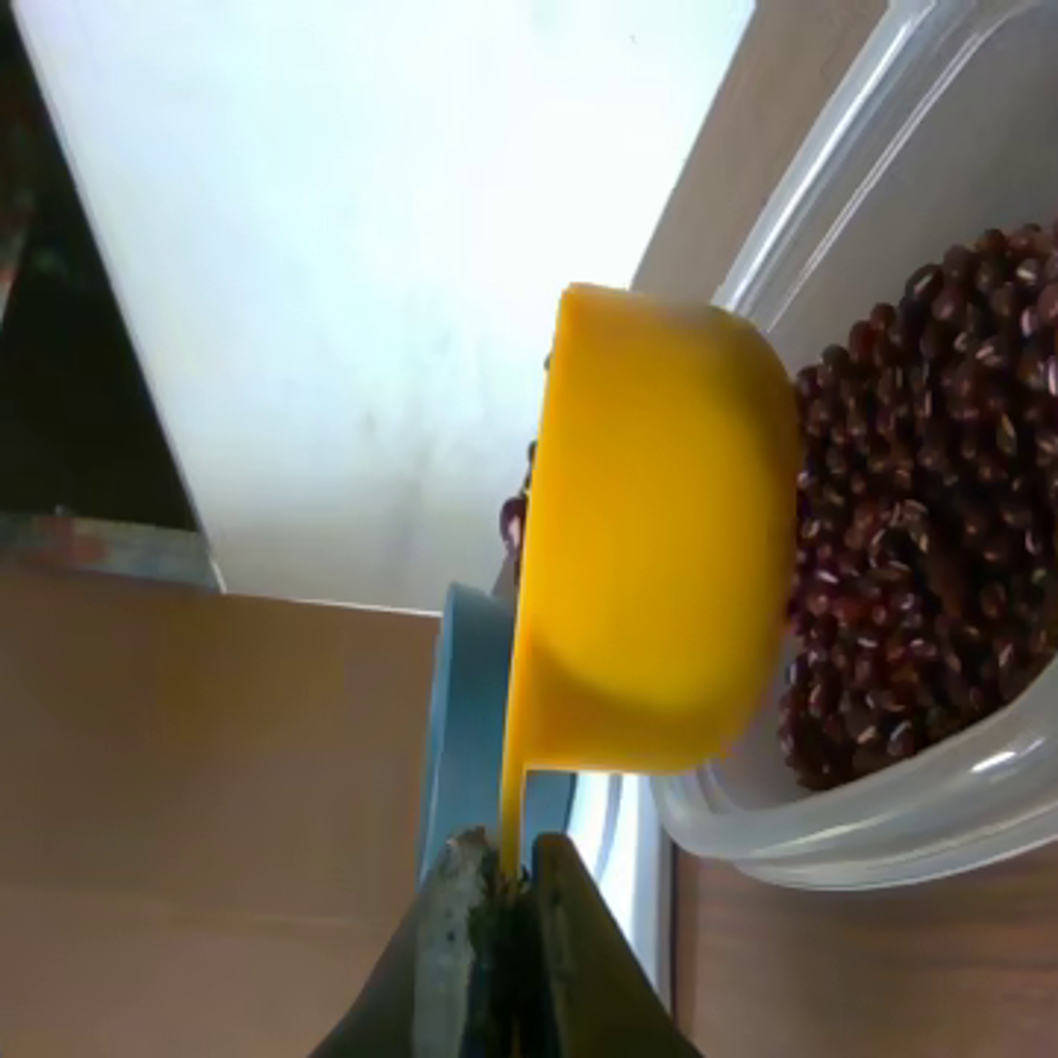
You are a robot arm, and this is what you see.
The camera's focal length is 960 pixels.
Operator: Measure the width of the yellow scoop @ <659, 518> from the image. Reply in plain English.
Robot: Side to side, the width of the yellow scoop @ <659, 518> is about 0.031 m.
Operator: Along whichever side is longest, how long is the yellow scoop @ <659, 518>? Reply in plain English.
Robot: Lengthwise, the yellow scoop @ <659, 518> comes in at around 0.055 m.
